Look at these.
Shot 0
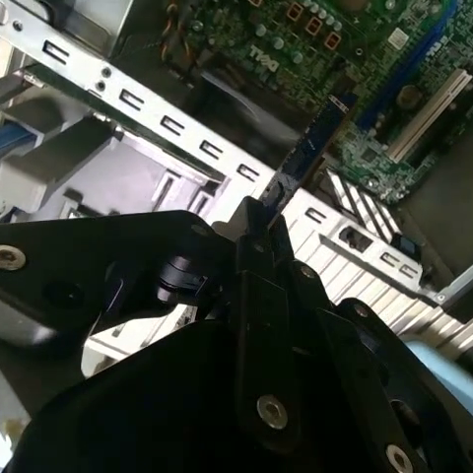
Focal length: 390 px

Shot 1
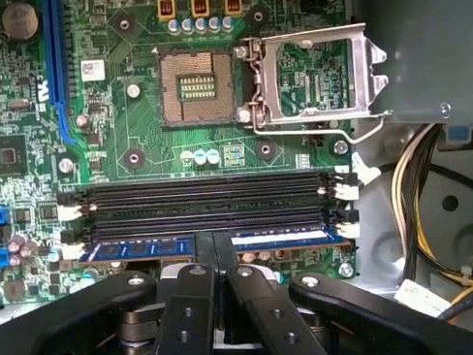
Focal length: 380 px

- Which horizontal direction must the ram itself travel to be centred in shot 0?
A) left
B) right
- A
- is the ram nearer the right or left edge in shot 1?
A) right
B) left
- B
